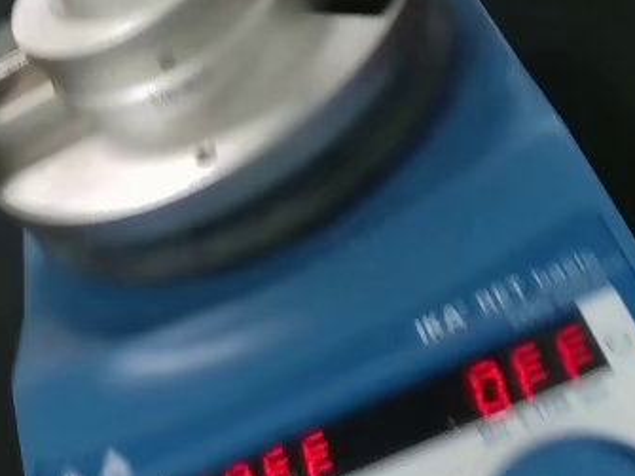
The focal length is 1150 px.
how far away is the spot at (x=97, y=467) from the camera in this shot
Answer: 0.299m
how far away is the spot at (x=2, y=78) from the camera in this shot
Answer: 0.330m
how far away is the spot at (x=127, y=61) from the camera in this shot
Answer: 0.301m
